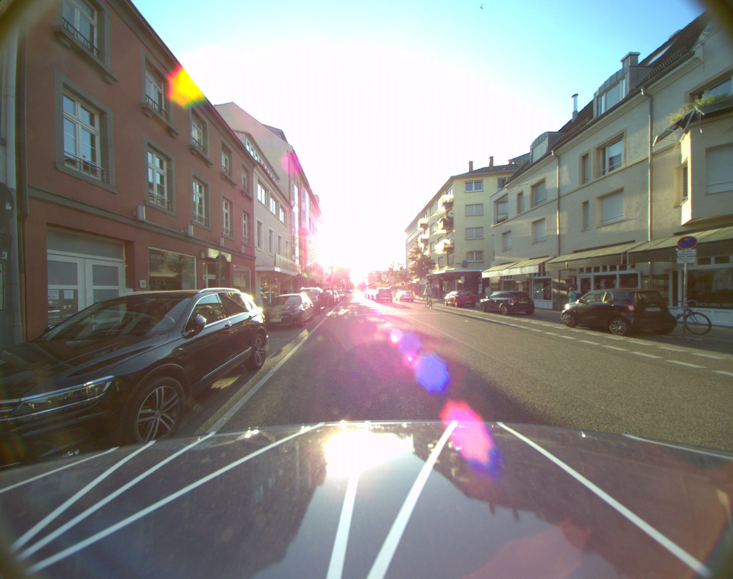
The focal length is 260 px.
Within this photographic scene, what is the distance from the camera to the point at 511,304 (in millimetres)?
14751

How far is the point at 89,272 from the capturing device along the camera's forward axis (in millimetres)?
6740

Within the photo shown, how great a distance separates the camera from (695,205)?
370 inches

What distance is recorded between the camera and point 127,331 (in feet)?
13.2

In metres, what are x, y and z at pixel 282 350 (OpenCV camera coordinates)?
(-2.49, 1.68, 7.44)

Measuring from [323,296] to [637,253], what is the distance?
16973mm

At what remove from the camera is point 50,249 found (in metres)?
5.84

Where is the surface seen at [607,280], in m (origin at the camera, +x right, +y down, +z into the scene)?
(13.14, -0.67, 14.12)

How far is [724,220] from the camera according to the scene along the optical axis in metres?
9.31

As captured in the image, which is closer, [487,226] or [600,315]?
[600,315]

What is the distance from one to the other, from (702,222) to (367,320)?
13.6 m

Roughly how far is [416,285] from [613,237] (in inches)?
1720

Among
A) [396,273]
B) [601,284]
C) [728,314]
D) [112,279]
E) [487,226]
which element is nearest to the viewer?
[112,279]

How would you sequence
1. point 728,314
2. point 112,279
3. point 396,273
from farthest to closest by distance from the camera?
point 396,273
point 728,314
point 112,279

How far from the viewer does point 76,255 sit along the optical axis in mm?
6398

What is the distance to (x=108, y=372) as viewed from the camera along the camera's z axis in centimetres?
241

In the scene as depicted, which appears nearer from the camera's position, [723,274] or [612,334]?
[612,334]

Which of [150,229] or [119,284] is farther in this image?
[150,229]

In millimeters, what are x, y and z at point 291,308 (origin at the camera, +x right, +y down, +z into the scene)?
(-3292, 718, 11150)

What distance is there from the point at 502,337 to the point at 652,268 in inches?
365

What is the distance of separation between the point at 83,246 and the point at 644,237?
20754mm

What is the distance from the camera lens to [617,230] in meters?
13.1

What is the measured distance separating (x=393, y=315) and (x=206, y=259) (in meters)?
9.74
